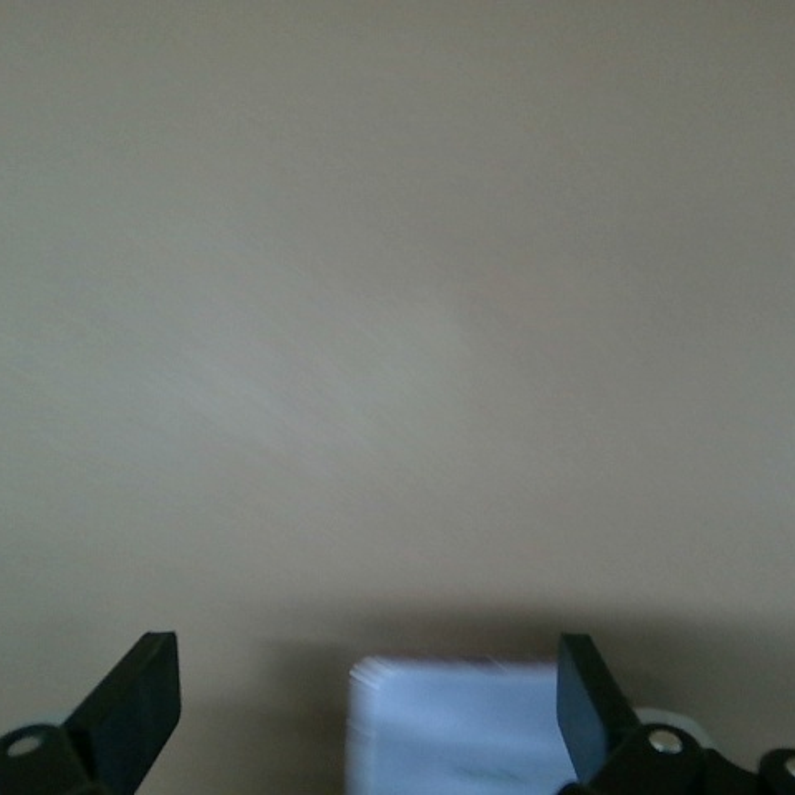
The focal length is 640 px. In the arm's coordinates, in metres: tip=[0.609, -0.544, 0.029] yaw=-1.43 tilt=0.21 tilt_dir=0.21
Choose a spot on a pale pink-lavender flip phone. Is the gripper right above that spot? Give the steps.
Pale pink-lavender flip phone: pixel (454, 731)
Spot straight below the gripper: (378, 618)
Gap right in the picture: about 0.023 m
Gap up in the picture: about -0.030 m
Picture right, in the arm's axes = (cos(yaw), sin(yaw)) = (cos(-1.43), sin(-1.43)) = (0.140, -0.990)
Picture up, in the arm's axes = (-sin(yaw), cos(yaw)) = (0.990, 0.140)
Move = gap right * picture right + gap up * picture up = 0.023 * (0.140, -0.990) + (-0.030) * (0.990, 0.140) = (-0.026, -0.027) m
Goal = tip + move = (0.609, -0.544) + (-0.026, -0.027) = (0.583, -0.571) m
Distance to move = sqrt((-0.026)^2 + (-0.027)^2) = 0.037 m
Lined up (within 0.02 m)? 0.037 >= 0.02, so no
